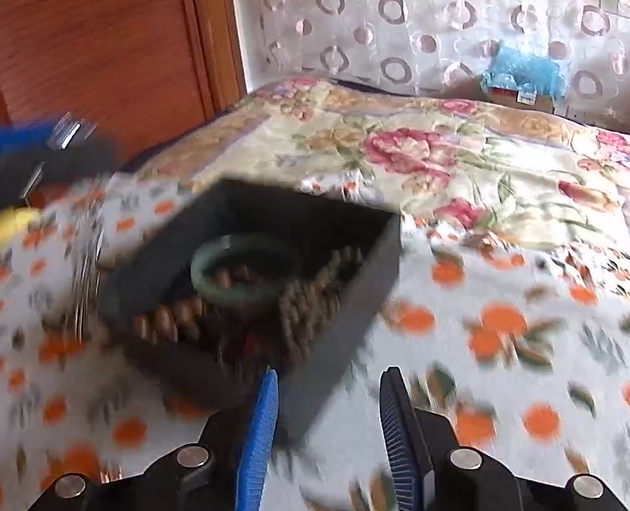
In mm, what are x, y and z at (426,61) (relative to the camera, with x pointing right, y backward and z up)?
(529, -1786, 948)

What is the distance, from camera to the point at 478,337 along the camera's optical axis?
215 mm

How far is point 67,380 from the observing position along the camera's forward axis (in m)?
0.220

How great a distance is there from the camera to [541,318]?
0.715 feet

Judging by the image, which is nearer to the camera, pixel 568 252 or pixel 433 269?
pixel 433 269

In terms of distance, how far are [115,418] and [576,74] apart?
6.679ft

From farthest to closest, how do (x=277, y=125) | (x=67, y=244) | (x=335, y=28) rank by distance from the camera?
1. (x=335, y=28)
2. (x=277, y=125)
3. (x=67, y=244)

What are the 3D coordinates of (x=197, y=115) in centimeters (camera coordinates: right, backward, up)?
(-39.2, -127.1, 46.6)

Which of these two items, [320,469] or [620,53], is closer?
[320,469]

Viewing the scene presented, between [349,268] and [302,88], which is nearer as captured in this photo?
[349,268]

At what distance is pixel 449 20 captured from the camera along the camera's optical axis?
160.9cm

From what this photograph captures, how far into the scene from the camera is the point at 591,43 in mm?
1338

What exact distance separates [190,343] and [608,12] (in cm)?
200.2

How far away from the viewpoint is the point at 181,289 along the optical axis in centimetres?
25.4

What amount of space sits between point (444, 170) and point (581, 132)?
1.776ft

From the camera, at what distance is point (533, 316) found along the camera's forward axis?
8.64 inches

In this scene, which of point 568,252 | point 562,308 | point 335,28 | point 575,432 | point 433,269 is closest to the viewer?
point 575,432

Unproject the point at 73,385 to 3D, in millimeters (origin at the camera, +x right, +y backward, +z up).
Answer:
(-154, -217, -79)

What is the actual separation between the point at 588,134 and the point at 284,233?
1178 mm

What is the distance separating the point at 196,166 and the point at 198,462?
3.049 ft

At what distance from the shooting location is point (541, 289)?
0.233 metres

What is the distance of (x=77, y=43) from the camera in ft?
2.591

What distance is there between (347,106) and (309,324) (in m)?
1.175
